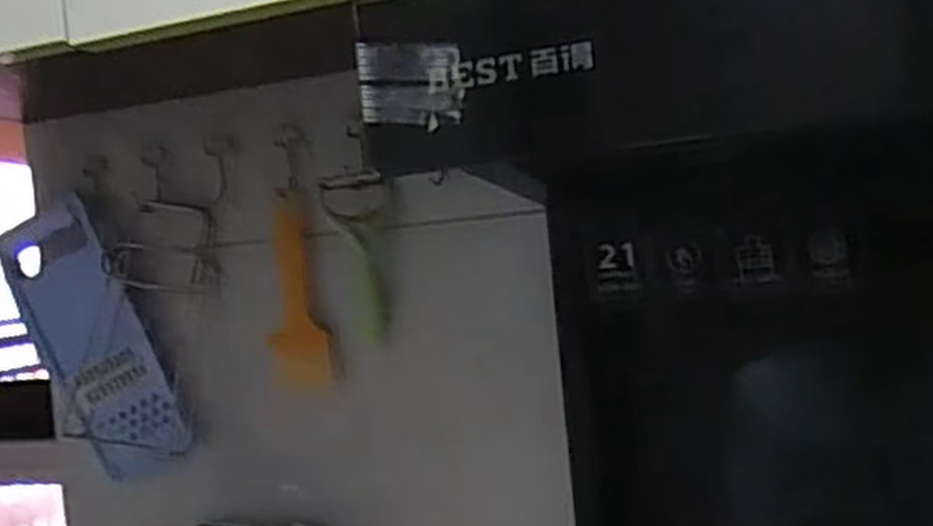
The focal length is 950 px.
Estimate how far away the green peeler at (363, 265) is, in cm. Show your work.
Opposite edges: (369, 170), (369, 341)
Real size ≈ 14.1 cm
Size in the image = 341 - 170 = 171 px
Depth = focal length · real size / size in the image = 950 · 14.1 / 171 = 78.3 cm
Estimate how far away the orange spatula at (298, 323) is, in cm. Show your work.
Opposite edges: (278, 193), (320, 387)
Real size ≈ 16.9 cm
Size in the image = √((320 - 278)² + (387 - 193)²) = 198 px
Depth = focal length · real size / size in the image = 950 · 16.9 / 198 = 81.1 cm
